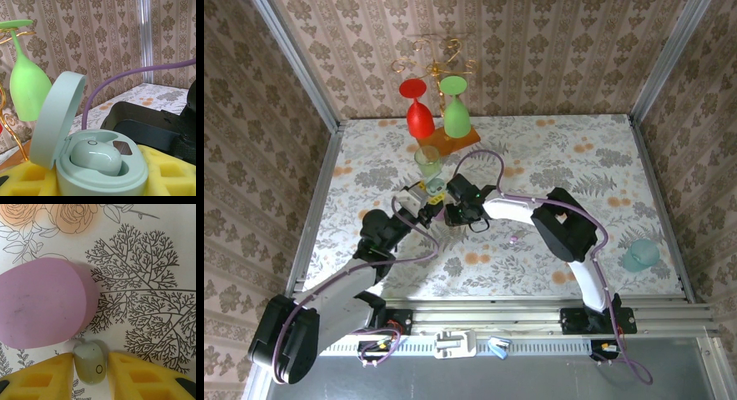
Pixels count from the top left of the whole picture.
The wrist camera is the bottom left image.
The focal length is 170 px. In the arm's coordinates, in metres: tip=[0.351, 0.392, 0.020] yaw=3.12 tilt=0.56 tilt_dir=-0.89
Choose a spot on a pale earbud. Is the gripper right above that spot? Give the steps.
Pale earbud: at (89, 360)
Spot straight below the gripper: (91, 360)
Error right in the picture ≈ 0.001 m
Error up in the picture ≈ 0.002 m
Picture right, in the arm's axes = (cos(yaw), sin(yaw)) = (cos(3.12), sin(3.12)) = (-1.000, 0.022)
Picture up, in the arm's axes = (-sin(yaw), cos(yaw)) = (-0.022, -1.000)
Move = error right × picture right + error up × picture up = 0.001 × (-1.000, 0.022) + 0.002 × (-0.022, -1.000) = (-0.001, -0.002) m
Goal = tip + move = (0.351, 0.392) + (-0.001, -0.002) = (0.350, 0.390) m
Length of the move = √((-0.001)² + (-0.002)²) = 0.002 m
Lined up (within 0.02 m)? 0.002 < 0.02, so yes
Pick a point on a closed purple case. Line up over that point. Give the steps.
Closed purple case: at (41, 302)
Spot straight below the gripper: (91, 360)
Error right in the picture ≈ -0.014 m
Error up in the picture ≈ 0.034 m
Picture right, in the arm's axes = (cos(yaw), sin(yaw)) = (cos(3.12), sin(3.12)) = (-1.000, 0.022)
Picture up, in the arm's axes = (-sin(yaw), cos(yaw)) = (-0.022, -1.000)
Move = error right × picture right + error up × picture up = -0.014 × (-1.000, 0.022) + 0.034 × (-0.022, -1.000) = (0.013, -0.034) m
Goal = tip + move = (0.351, 0.392) + (0.013, -0.034) = (0.364, 0.358) m
Length of the move = √(0.013² + (-0.034)²) = 0.036 m
Lined up before the move (within 0.02 m)? 0.036 ≥ 0.02, so no
